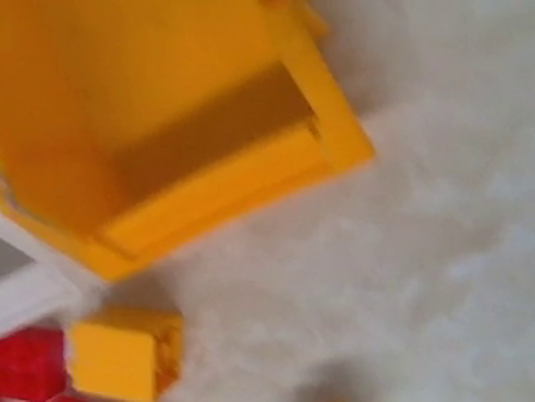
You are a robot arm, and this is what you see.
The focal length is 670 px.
What width must the gripper clear to close on the orange-yellow lego brick at pixel (123, 350)? 50 mm or so.
Depth of the orange-yellow bin from the viewer? Somewhere near 294 mm.
